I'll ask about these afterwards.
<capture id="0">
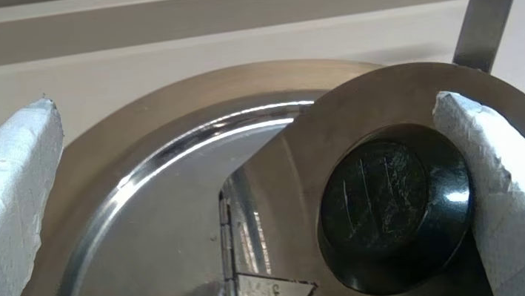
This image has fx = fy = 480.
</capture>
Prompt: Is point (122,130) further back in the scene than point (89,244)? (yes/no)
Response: yes

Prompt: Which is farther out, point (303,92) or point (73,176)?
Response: point (303,92)

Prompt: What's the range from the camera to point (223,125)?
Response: about 22.8 centimetres

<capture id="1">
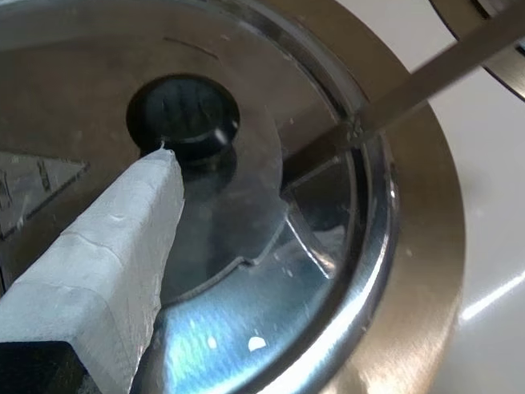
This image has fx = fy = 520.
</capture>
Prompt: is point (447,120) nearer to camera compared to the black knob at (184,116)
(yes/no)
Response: no

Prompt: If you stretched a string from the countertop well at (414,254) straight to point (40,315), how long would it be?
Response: about 16.6 centimetres

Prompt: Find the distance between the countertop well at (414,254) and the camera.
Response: about 21.9 centimetres

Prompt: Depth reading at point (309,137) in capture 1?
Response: about 24.3 centimetres

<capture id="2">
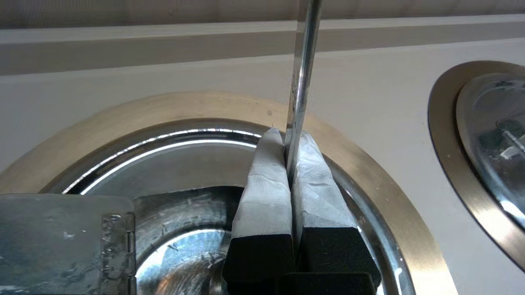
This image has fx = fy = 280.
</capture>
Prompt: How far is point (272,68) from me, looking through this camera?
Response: about 29.0 centimetres

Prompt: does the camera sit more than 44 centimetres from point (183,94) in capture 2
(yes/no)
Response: no

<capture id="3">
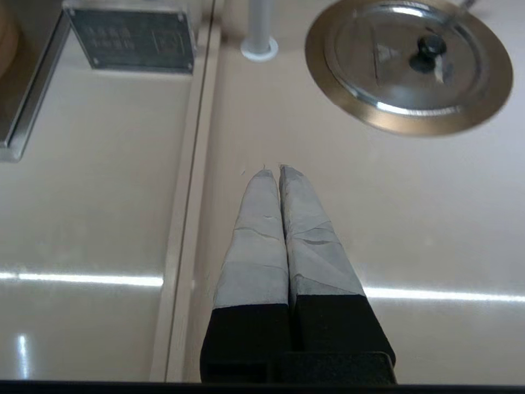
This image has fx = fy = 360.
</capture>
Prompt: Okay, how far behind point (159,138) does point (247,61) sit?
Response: about 7.7 centimetres

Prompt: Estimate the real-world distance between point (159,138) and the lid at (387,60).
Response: about 35.7 centimetres

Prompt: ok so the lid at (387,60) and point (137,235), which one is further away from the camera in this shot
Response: the lid at (387,60)

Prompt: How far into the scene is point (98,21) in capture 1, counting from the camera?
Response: about 26.4 centimetres

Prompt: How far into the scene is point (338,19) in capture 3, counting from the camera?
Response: about 59.0 centimetres

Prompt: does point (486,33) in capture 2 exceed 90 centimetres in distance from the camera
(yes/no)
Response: no

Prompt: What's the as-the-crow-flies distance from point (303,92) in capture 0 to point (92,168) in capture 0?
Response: about 10.9 centimetres

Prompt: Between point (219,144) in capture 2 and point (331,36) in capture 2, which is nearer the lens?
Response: point (219,144) in capture 2

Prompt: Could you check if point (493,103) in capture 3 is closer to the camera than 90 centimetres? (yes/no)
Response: yes

